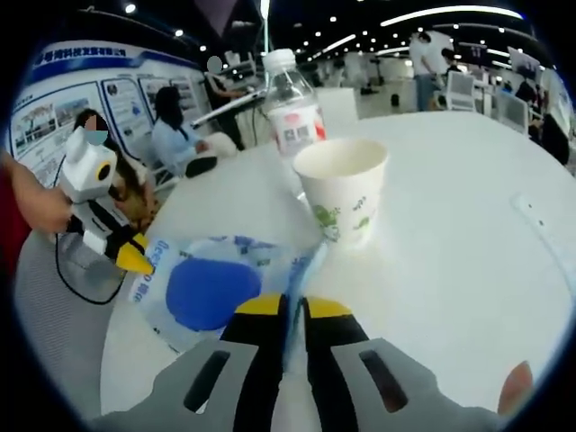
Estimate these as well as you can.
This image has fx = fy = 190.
### Estimate the depth separation of pixel (275, 215) relative to pixel (322, 144).
69 millimeters

### From this vantage point, how far off is pixel (220, 334)?
115 millimeters

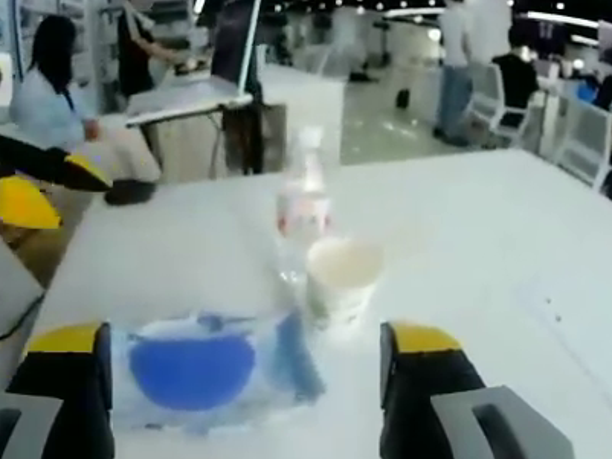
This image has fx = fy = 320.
### Estimate the depth separation of pixel (334, 122) relative to pixel (396, 282).
1663 millimeters

### From this vantage point, how far off is pixel (23, 287)?
267 millimeters

